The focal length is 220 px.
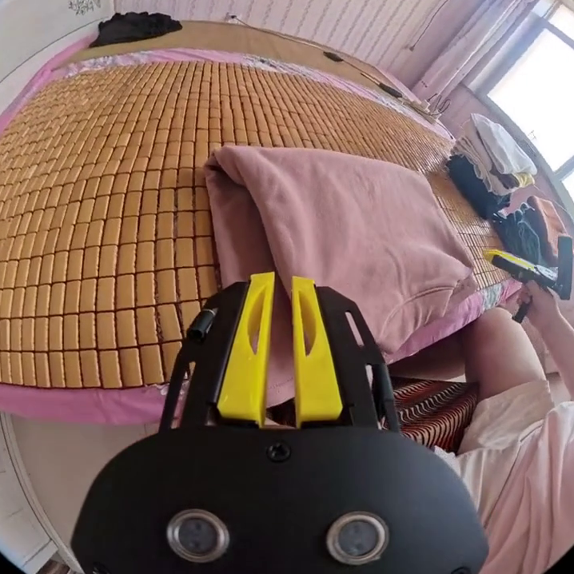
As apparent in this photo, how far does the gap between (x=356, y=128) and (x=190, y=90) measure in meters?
0.463

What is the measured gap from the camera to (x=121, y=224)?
9.30 inches

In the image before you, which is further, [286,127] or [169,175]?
[286,127]

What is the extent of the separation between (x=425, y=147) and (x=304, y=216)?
0.852 metres

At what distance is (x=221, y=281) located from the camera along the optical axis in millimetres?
256

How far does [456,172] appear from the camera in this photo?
2.135ft

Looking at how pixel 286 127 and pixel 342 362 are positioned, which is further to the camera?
pixel 286 127

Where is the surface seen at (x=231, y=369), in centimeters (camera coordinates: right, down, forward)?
(-1.9, 2.9, 7.4)

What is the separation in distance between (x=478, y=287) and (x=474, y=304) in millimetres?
55

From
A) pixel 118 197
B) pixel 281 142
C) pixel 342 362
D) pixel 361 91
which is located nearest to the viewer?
pixel 342 362

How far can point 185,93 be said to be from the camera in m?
0.366

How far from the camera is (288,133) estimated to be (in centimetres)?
41.3

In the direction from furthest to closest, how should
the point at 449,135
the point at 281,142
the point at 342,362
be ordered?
the point at 449,135 → the point at 281,142 → the point at 342,362

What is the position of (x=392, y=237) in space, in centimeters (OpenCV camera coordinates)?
(17.1, -8.0, 33.6)

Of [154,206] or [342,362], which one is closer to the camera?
[342,362]

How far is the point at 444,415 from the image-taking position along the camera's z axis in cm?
29.5

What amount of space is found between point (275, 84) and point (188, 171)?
50.3 centimetres

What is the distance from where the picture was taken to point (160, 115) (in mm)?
320

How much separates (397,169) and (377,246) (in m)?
0.205

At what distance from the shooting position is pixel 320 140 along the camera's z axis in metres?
0.445

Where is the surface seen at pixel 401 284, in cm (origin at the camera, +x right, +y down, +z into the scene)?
(18.2, -0.3, 33.0)

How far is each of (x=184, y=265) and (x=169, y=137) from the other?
0.258 metres

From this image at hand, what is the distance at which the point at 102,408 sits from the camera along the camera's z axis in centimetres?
17.6
